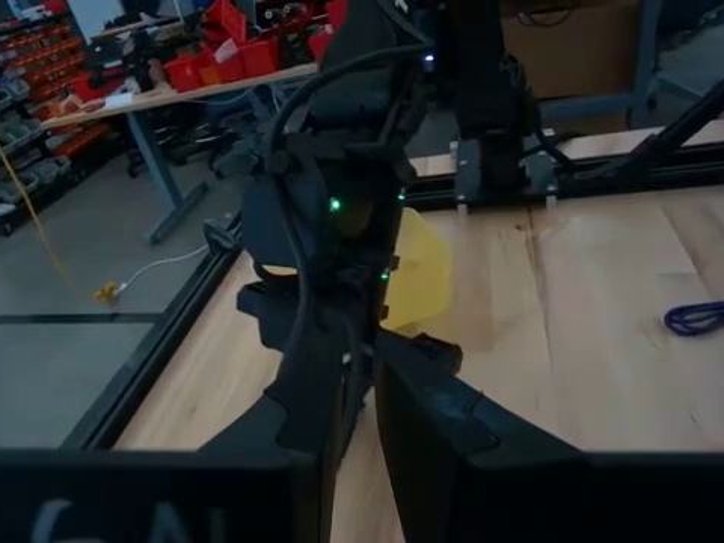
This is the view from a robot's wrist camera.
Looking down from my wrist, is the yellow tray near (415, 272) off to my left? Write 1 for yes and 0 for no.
0

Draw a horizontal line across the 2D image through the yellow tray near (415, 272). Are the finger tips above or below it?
below

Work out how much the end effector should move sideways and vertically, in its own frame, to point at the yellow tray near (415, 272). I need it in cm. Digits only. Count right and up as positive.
(8.3, -10.7)

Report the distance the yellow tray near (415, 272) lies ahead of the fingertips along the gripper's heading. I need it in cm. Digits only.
36.3

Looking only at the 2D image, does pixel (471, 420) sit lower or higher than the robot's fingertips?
lower

